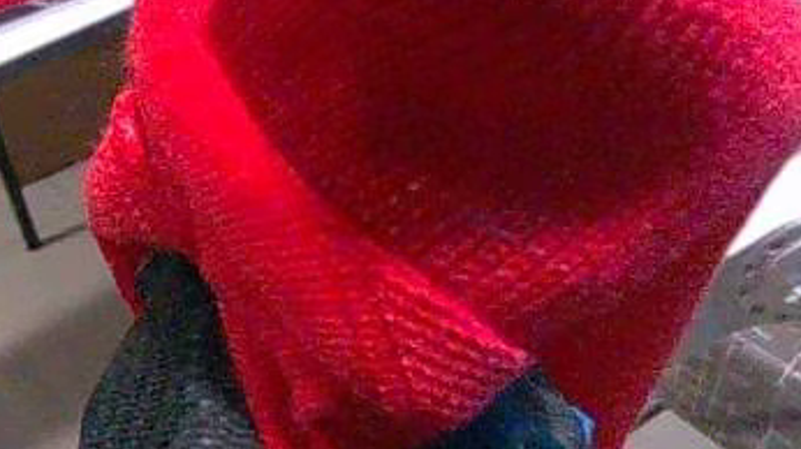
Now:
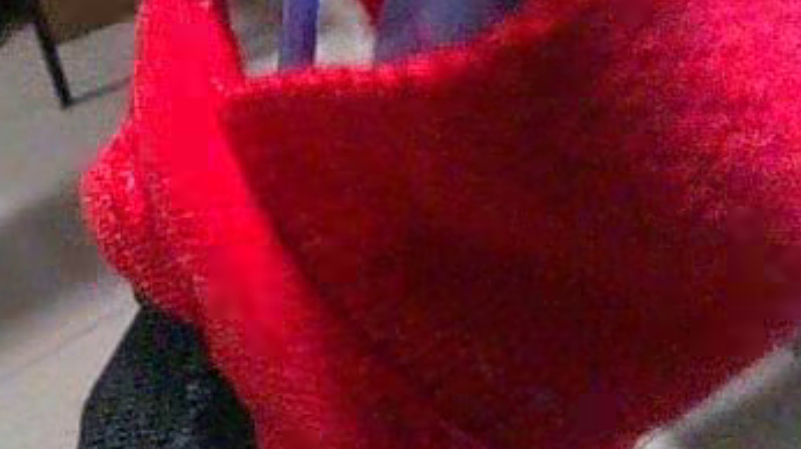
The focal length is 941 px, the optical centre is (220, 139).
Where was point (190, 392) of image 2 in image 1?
on the gripper
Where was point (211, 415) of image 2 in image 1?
on the gripper
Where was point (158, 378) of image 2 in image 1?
on the gripper
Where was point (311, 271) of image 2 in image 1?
on the gripper
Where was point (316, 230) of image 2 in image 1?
on the gripper
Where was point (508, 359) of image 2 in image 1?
on the gripper
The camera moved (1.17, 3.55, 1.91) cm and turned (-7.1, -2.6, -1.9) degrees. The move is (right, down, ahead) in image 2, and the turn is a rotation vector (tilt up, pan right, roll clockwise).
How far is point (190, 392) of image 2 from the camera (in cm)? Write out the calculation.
Match in image 1: it moves with the camera, so can't triangulate
Depth by eye ≈ 6.4 cm
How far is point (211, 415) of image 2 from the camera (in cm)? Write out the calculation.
Match in image 1: it moves with the camera, so can't triangulate
Depth by eye ≈ 6.3 cm
